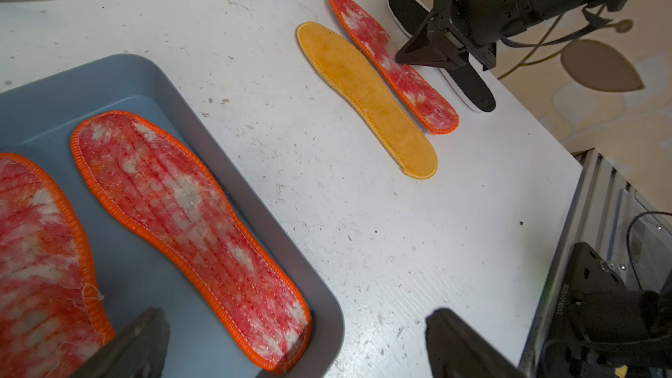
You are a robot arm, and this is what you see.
Query: If you cut the photo in half but wanted to keep the red-speckled insole at column 148, row 180, which half would you throw away, right or left?
Result: right
Query: Is it wrong to say the yellow insole at column 348, row 72 isn't to the right of the red-speckled insole at column 148, row 180?
Result: yes
Query: If I draw an arrow from the gripper to the yellow insole at column 348, row 72, does it point right or left?
Result: right
